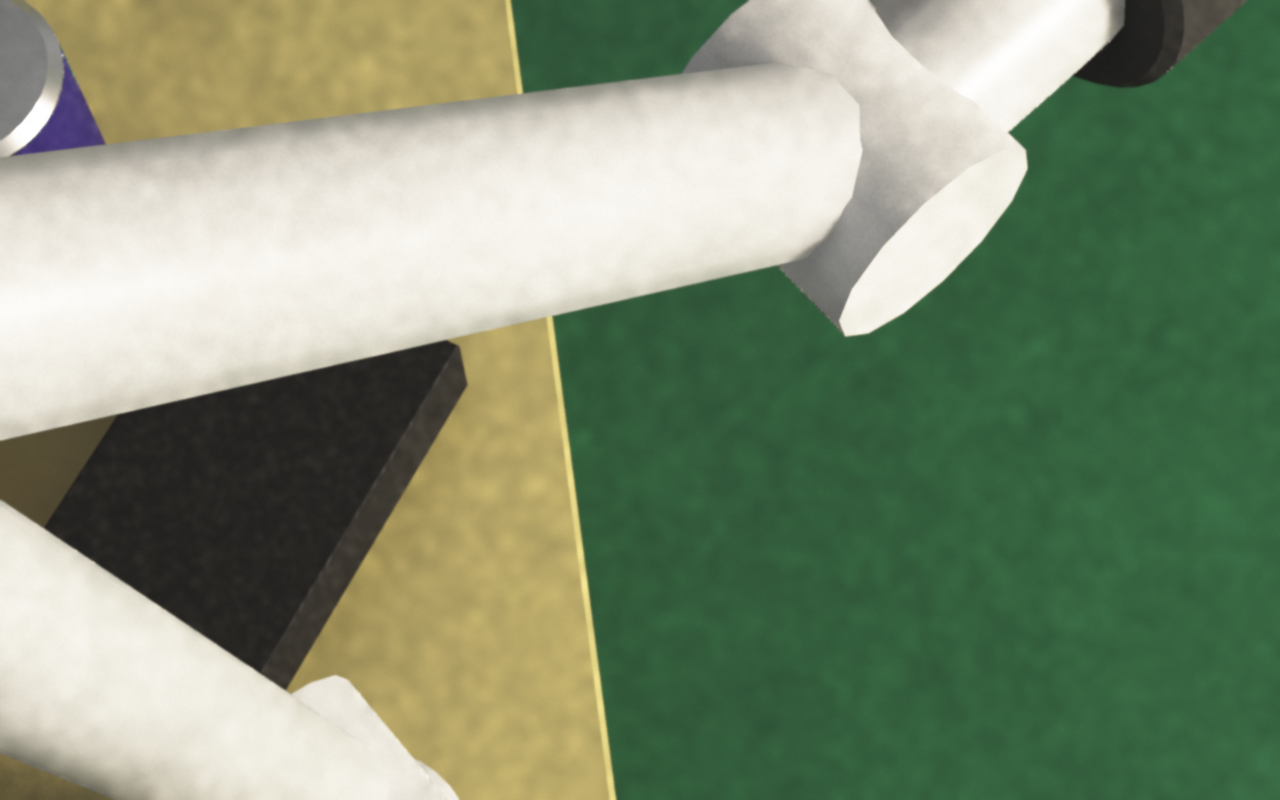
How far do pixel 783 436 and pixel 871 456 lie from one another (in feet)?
0.190

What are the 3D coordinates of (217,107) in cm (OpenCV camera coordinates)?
(-16.3, -11.3, 90.4)

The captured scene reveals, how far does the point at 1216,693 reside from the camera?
1438mm

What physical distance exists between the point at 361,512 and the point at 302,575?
0.099 ft

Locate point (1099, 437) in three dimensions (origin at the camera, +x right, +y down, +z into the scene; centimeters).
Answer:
(29.5, 2.4, 150.5)

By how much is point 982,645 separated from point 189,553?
758 mm

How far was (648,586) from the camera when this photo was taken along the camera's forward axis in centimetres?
147.0

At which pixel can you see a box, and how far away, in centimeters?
[260,496], 80.3 centimeters

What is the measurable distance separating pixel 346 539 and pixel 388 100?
0.635ft

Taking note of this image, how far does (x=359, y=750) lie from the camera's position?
0.658 metres

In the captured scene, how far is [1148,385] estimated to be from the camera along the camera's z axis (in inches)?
59.76

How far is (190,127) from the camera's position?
90.1 centimetres

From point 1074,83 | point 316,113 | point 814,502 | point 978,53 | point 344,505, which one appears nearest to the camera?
point 978,53

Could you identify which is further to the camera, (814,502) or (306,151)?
(814,502)

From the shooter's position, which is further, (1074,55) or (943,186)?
(1074,55)

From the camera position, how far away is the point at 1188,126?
1591 mm

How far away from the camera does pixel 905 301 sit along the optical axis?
51.6 cm

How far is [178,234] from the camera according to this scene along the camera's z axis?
1.153 feet
